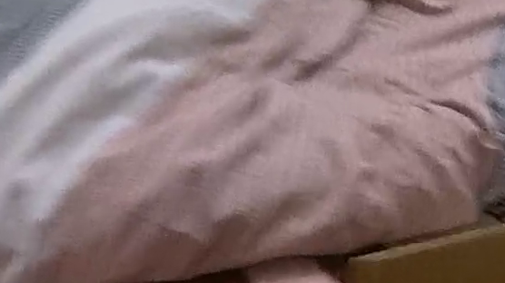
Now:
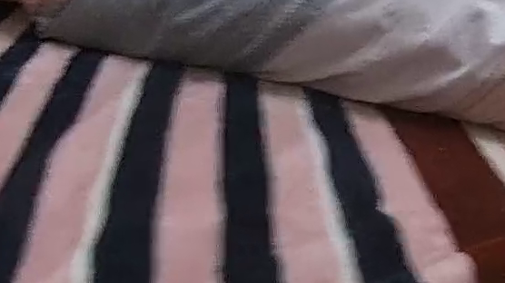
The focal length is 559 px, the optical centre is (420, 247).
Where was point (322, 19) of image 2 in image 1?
out of view
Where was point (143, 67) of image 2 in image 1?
out of view
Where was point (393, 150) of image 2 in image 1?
out of view
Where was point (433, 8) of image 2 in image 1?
out of view
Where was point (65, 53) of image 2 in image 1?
out of view
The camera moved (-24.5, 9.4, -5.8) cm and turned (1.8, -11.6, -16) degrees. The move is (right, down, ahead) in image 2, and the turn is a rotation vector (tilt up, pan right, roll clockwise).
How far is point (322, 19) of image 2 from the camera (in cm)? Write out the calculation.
In image 1: out of view, so can't triangulate
Depth ≈ 40.8 cm
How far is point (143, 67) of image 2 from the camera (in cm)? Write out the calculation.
In image 1: out of view, so can't triangulate
Depth ≈ 40.4 cm
